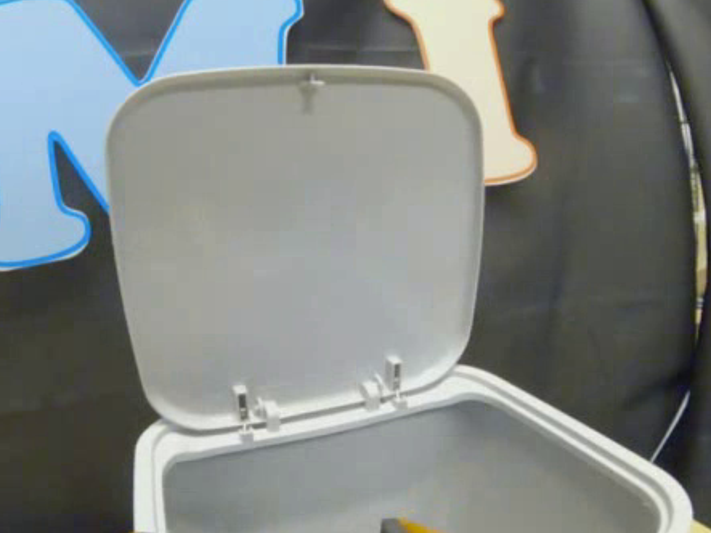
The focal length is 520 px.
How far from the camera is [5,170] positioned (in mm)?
423

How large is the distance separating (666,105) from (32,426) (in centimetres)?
77.5

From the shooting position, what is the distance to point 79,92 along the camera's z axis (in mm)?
451

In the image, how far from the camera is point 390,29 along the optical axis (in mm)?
587

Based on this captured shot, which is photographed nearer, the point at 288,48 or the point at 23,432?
the point at 23,432

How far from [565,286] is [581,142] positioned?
186 mm

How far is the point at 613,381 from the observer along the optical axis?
0.577 m

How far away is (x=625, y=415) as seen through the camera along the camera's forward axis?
0.600 meters

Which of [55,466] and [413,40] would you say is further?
[413,40]

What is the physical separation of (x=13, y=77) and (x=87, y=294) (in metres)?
0.281

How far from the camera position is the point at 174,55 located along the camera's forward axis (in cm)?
49.1

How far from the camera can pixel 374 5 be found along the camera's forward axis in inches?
22.72

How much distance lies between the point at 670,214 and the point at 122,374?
2.103 feet

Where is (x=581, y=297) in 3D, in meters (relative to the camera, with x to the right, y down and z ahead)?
(0.259, 0.035, 0.545)

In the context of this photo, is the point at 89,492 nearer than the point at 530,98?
Yes

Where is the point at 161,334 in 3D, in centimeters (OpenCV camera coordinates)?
(-9.6, 3.8, 24.0)

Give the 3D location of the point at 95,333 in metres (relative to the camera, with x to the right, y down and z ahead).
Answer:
(-0.266, 0.076, 0.475)

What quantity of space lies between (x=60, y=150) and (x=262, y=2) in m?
0.303

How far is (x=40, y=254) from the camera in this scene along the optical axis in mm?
446

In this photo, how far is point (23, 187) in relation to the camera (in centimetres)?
43.3

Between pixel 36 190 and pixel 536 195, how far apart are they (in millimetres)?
525
